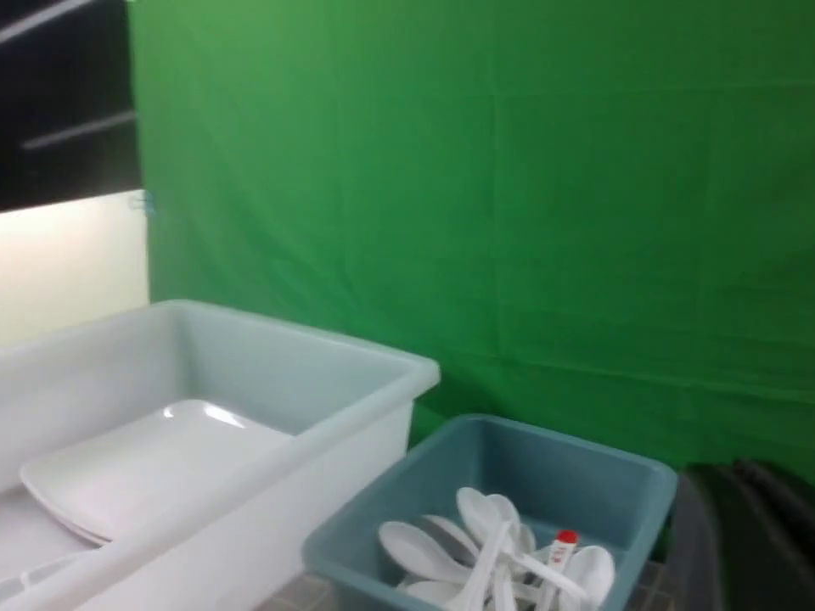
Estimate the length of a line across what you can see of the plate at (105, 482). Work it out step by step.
True span ≈ 24.3 cm
Opposite edges: (48, 509), (261, 424)
Span in pixels = √((261 − 48)² + (509 − 424)²) = 229 px
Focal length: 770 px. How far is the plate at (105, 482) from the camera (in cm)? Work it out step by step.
Depth = focal length × true span ÷ span in pixels = 770 × 24.3 ÷ 229 = 81.7 cm
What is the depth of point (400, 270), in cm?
80.3
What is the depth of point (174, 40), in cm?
87.5
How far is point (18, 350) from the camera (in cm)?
76.7
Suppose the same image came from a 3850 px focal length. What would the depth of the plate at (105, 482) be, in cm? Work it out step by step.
Depth = focal length × true span ÷ span in pixels = 3850 × 24.3 ÷ 229 = 408.5 cm
